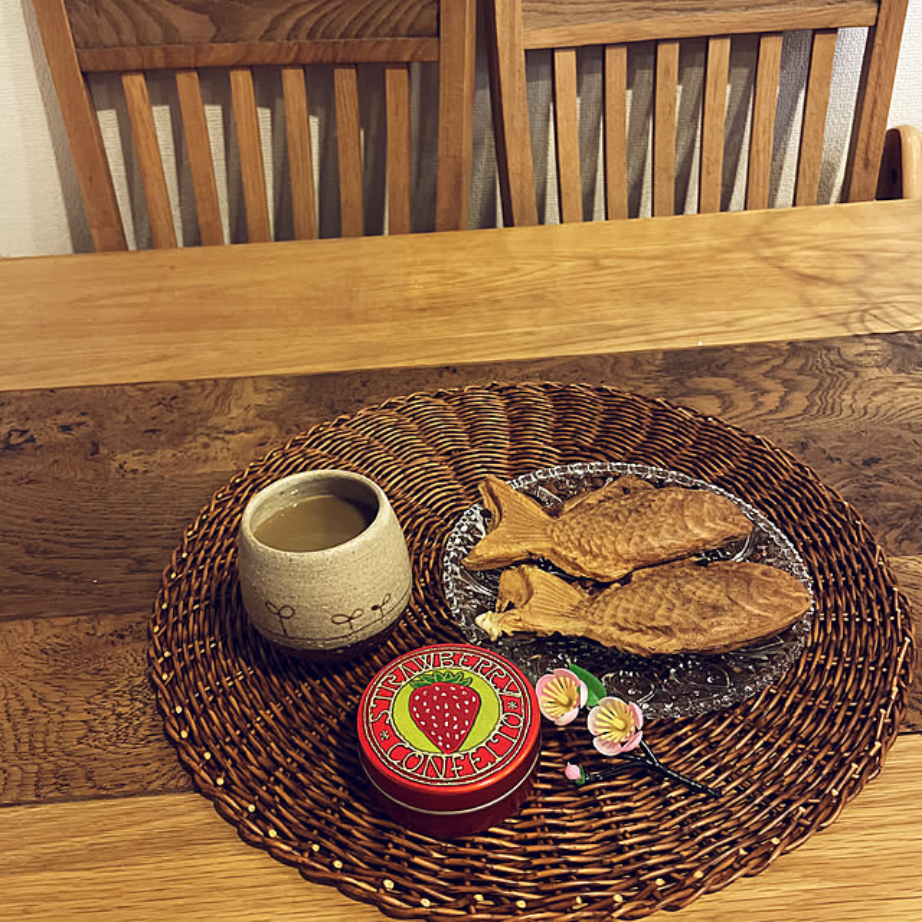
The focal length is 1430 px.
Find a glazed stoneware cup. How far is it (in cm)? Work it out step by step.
Position in the image: (327, 575)
Endpoints: (321, 659), (326, 470)
Span in the image = √((326 - 321)² + (659 - 470)²) = 189 px
Actual span ≈ 8.7 cm
Distance = focal length · actual span / span in the image = 1430 · 8.7 / 189 = 65.8 cm
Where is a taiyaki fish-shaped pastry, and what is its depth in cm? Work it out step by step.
Position in the image: (656, 607)
Endpoints: (477, 618), (808, 604)
Span in the image = √((808 - 477)² + (618 - 604)²) = 331 px
Actual span ≈ 15.7 cm
Distance = focal length · actual span / span in the image = 1430 · 15.7 / 331 = 67.8 cm
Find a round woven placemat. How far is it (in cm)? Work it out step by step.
Position in the image: (565, 827)
Endpoints: (150, 666), (911, 677)
Span in the image = √((911 - 150)² + (677 - 666)²) = 761 px
Actual span ≈ 35.1 cm
Distance = focal length · actual span / span in the image = 1430 · 35.1 / 761 = 66.0 cm
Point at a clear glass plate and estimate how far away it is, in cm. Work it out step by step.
Position in the image: (607, 661)
Endpoints: (445, 552), (797, 656)
Span in the image = √((797 - 445)² + (656 - 552)²) = 367 px
Actual span ≈ 17.5 cm
Distance = focal length · actual span / span in the image = 1430 · 17.5 / 367 = 68.2 cm
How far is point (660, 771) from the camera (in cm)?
63.7
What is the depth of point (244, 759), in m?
0.65
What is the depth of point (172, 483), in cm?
82.3
